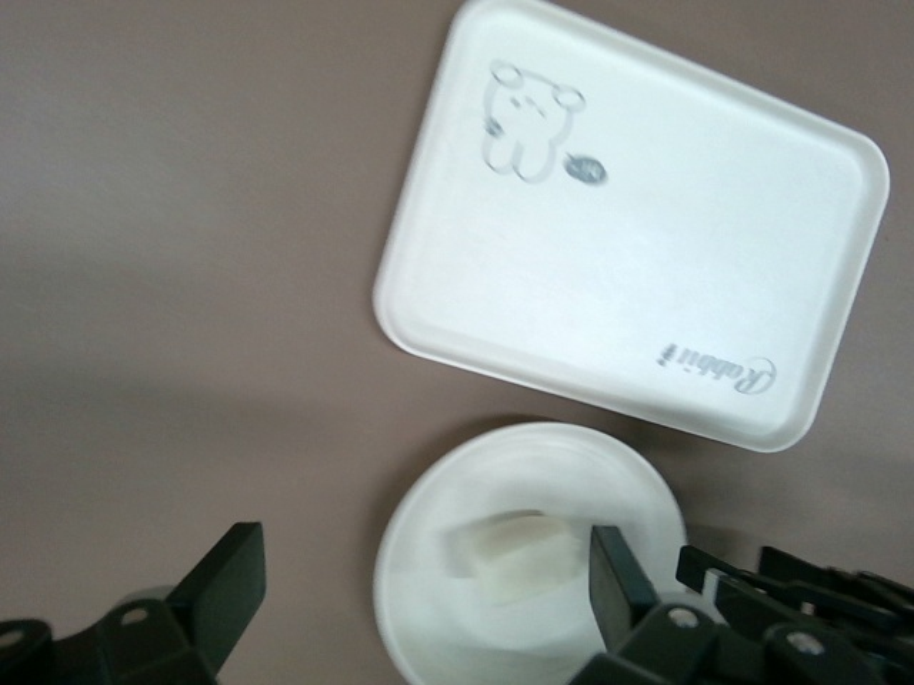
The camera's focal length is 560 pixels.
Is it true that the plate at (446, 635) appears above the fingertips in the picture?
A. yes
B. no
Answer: B. no
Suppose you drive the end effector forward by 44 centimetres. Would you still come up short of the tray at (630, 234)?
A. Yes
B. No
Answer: B. No
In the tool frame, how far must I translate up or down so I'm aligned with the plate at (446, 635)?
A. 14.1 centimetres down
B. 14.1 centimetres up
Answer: A. 14.1 centimetres down
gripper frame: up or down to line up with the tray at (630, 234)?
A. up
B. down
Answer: A. up
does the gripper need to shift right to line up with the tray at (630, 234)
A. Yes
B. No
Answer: A. Yes
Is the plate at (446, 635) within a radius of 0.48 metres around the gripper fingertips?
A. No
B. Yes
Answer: B. Yes
